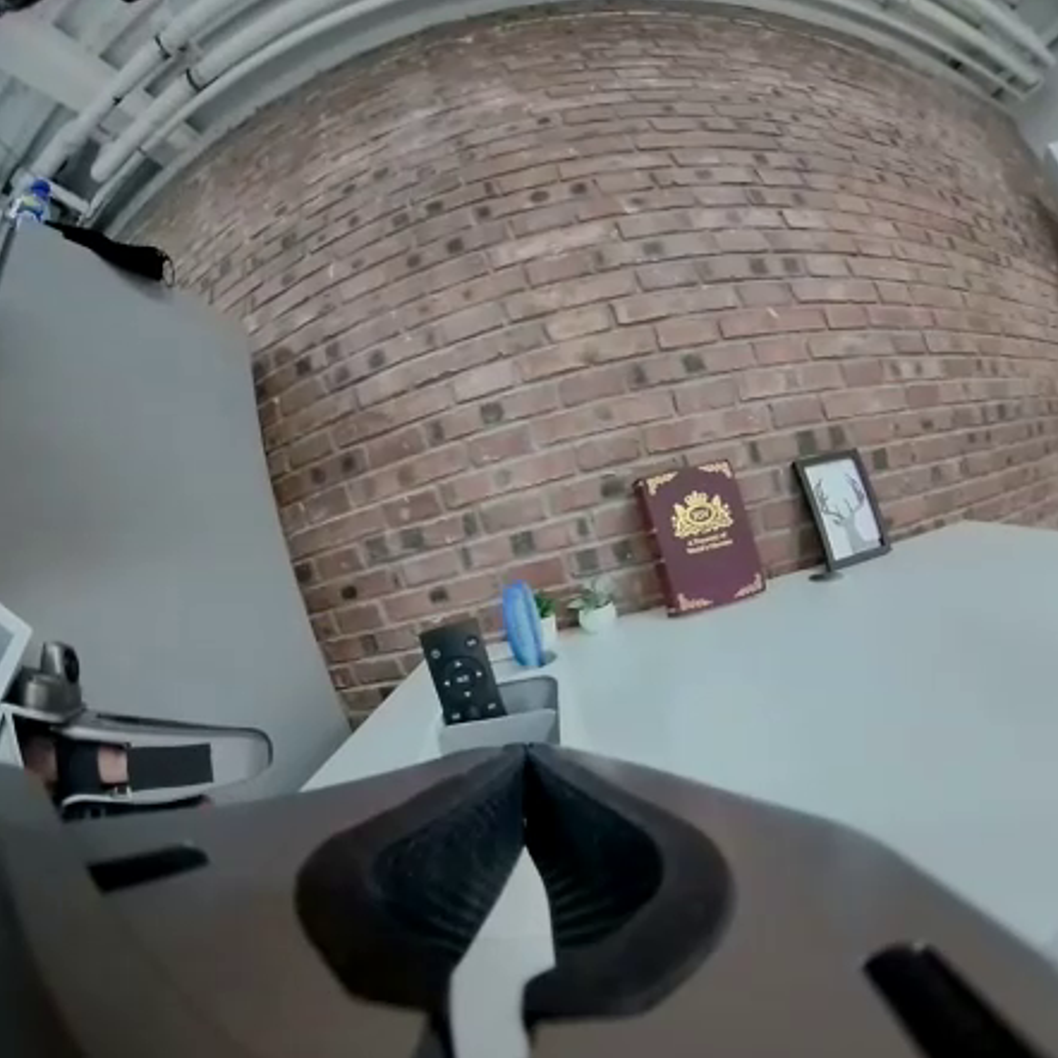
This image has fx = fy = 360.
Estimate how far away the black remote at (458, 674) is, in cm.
25.9
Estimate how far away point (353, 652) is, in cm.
71.9
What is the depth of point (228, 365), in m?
0.512
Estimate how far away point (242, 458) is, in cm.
53.8
